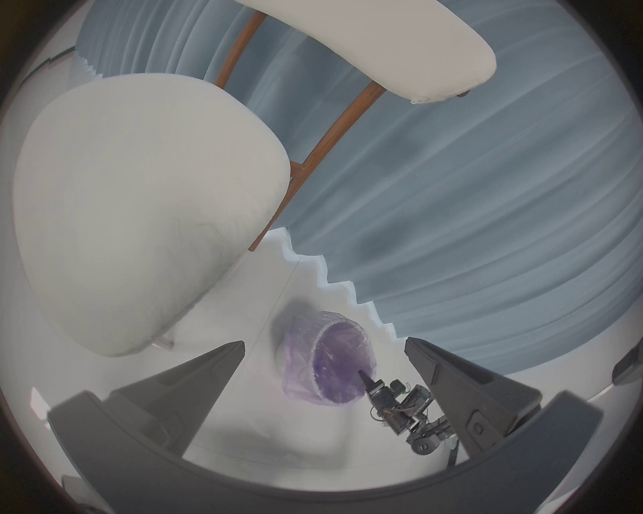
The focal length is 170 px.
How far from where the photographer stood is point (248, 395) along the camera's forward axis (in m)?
0.419

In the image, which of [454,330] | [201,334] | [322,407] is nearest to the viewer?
[201,334]

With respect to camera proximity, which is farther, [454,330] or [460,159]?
[454,330]

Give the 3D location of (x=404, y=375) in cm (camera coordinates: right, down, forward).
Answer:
(52.9, 75.0, 91.3)

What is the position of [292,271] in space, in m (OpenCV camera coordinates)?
(-0.124, 0.057, 0.748)

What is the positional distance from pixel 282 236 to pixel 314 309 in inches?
14.15

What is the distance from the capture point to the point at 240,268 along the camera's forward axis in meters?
0.596

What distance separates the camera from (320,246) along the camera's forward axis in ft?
2.378

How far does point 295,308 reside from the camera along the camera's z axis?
0.675 m

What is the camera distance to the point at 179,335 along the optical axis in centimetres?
38.2

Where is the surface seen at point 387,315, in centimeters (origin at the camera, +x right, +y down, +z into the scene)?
(36.2, 31.1, 89.0)

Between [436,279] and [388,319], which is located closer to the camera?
[436,279]

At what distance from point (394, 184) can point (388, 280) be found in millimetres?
445

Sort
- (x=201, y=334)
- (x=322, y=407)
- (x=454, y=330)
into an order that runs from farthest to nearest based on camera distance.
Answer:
(x=454, y=330) > (x=322, y=407) > (x=201, y=334)

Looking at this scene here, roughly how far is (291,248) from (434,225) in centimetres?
58.7

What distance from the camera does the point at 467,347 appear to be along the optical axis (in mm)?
825

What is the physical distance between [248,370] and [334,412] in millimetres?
390

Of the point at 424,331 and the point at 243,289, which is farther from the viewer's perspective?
the point at 424,331

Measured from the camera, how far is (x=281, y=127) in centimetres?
42.8

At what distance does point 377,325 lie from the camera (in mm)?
948

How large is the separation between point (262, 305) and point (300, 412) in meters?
0.410

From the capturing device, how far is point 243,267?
1.986 ft

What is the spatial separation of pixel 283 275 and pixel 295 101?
1.981ft
